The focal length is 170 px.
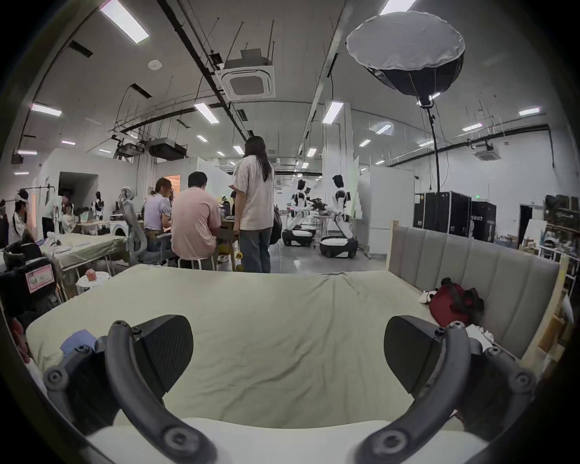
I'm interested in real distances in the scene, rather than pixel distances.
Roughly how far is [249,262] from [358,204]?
2.959 meters

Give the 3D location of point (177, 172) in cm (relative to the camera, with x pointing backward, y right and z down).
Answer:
(-568.7, -451.6, -239.8)

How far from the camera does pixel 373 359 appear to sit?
0.393m

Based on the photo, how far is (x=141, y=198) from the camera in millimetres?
4986

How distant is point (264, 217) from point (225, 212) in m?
0.996

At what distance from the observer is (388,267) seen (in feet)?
3.708

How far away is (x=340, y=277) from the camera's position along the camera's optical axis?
106.4 cm

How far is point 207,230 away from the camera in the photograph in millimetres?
1423

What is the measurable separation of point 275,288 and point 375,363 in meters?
0.633

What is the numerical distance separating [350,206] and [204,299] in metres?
3.254

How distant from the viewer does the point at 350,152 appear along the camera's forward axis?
17.767 ft

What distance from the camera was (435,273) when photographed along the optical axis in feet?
2.197

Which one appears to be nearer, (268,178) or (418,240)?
(418,240)

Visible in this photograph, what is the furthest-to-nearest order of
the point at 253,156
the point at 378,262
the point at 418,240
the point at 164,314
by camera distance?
1. the point at 378,262
2. the point at 253,156
3. the point at 418,240
4. the point at 164,314

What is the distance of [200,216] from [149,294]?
832mm

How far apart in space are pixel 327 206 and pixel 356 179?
3.782 feet

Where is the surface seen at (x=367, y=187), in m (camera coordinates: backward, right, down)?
(-3.148, 1.546, -0.899)

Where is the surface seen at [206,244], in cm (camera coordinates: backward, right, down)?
(-141.9, -74.3, 11.1)

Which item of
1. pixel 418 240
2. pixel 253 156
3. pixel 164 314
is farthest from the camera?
pixel 253 156

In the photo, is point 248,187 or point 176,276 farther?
point 248,187

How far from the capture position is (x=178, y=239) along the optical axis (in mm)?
1300

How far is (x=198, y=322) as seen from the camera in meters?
0.549
